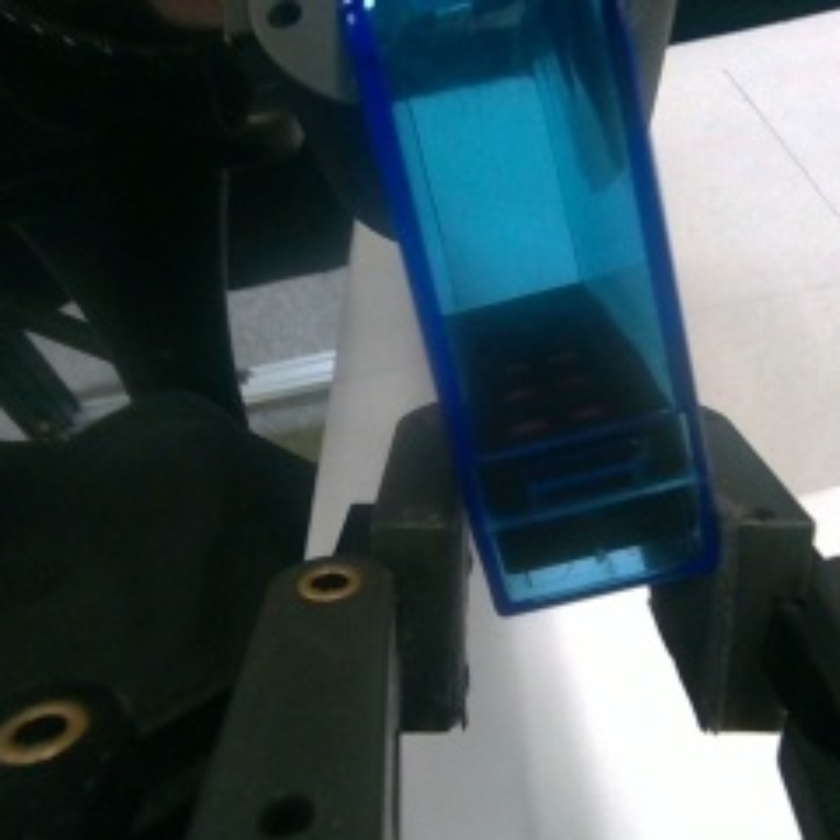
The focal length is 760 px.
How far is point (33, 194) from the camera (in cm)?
34.3
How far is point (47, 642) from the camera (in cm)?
23.5
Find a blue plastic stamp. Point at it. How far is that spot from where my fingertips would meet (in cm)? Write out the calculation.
Where the fingertips would meet: at (548, 477), depth ≈ 11.2 cm
Blue plastic stamp: at (491, 78), depth ≈ 7.8 cm
Forward = object depth − fingertip depth = 7.8 − 11.2 = -3.4 cm
Right of the fingertips ≈ -0.9 cm
Down from the fingertips ≈ -4.3 cm
Straight-line distance = √(forward² + right² + down²) = √((-3.4)² + (-0.9)² + (-4.3)²) = 5.6 cm
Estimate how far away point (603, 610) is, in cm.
18.7
